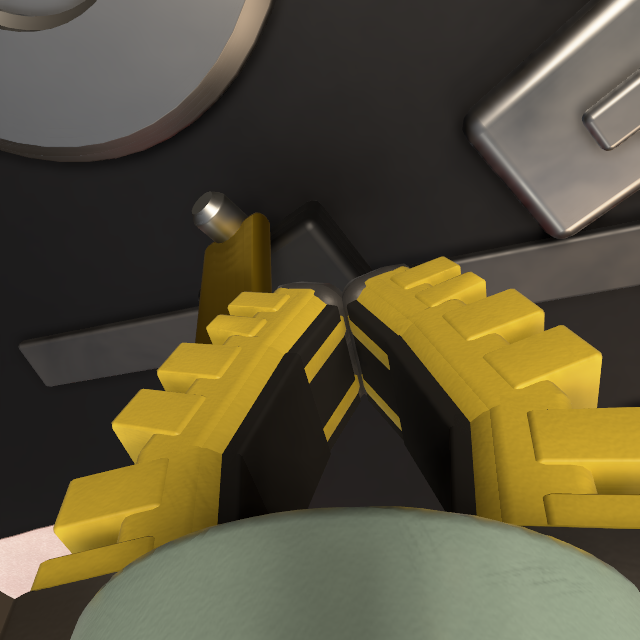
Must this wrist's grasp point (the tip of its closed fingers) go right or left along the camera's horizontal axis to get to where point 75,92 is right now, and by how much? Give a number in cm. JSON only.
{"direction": "left", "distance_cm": 12.1}

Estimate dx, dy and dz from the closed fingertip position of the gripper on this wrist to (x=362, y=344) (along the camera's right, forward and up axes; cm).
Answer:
(0.1, -0.8, 0.3)

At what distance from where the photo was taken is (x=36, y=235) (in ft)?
0.995

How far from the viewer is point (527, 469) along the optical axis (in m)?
0.064

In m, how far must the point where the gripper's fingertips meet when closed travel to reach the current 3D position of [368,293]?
0.017

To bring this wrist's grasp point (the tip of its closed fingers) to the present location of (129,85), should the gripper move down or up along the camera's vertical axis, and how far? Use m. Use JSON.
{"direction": "up", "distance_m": 0.115}

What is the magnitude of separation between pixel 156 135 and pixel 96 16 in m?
0.053

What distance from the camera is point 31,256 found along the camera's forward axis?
312 mm

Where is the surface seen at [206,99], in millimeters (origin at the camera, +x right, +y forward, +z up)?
(-53, 243, 103)

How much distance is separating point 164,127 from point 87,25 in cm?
5.0

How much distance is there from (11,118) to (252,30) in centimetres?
12.5

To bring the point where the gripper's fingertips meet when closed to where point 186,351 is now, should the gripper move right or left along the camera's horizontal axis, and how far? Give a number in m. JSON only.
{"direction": "left", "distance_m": 0.034}

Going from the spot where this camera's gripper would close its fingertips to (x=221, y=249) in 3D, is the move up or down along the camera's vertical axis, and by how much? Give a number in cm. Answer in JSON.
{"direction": "up", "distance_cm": 3.8}

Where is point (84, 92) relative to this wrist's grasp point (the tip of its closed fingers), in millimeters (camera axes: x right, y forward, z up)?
(-117, 123, 113)

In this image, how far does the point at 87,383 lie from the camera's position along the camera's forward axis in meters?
0.368

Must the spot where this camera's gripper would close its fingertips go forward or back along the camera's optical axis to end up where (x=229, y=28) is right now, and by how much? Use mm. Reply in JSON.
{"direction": "forward", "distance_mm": 104}

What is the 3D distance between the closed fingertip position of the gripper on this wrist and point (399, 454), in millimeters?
287

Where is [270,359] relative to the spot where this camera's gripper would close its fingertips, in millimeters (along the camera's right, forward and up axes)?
(-17, -21, 1)

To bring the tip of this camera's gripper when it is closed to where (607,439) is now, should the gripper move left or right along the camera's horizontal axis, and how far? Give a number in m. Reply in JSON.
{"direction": "right", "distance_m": 0.028}

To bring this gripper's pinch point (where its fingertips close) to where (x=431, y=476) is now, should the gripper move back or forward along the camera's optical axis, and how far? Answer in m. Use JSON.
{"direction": "back", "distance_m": 0.021}
